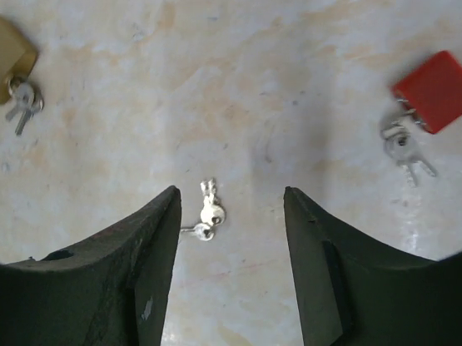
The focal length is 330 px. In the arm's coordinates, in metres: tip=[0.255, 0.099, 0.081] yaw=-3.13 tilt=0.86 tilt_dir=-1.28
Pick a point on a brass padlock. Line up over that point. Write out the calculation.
Brass padlock: pixel (7, 55)
Where the gripper would land: (268, 174)
Offset right in the image ≈ -0.198 m
Offset up in the image ≈ 0.085 m
Image right, in the arm's axes = (cos(yaw), sin(yaw)) = (cos(-3.13), sin(-3.13)) = (-1.000, -0.012)
Image up, in the arm's axes = (-sin(yaw), cos(yaw)) = (0.012, -1.000)
Move = offset right * image right + offset up * image up = -0.198 * (-1.000, -0.012) + 0.085 * (0.012, -1.000) = (0.199, -0.083) m
Target = tip + move = (0.255, 0.099) + (0.199, -0.083) = (0.454, 0.016) m
Length of the move = sqrt(0.199^2 + (-0.083)^2) = 0.216 m
Already lined up (within 0.02 m)? 0.216 >= 0.02, so no
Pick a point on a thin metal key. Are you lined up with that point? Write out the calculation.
Thin metal key: pixel (401, 146)
Where the gripper would land: (268, 174)
Offset right in the image ≈ 0.080 m
Offset up in the image ≈ 0.020 m
Image right, in the arm's axes = (cos(yaw), sin(yaw)) = (cos(-3.13), sin(-3.13)) = (-1.000, -0.012)
Image up, in the arm's axes = (-sin(yaw), cos(yaw)) = (0.012, -1.000)
Move = offset right * image right + offset up * image up = 0.080 * (-1.000, -0.012) + 0.020 * (0.012, -1.000) = (-0.080, -0.021) m
Target = tip + move = (0.255, 0.099) + (-0.080, -0.021) = (0.175, 0.078) m
Length of the move = sqrt((-0.080)^2 + (-0.021)^2) = 0.083 m
Lined up (within 0.02 m)? 0.083 >= 0.02, so no
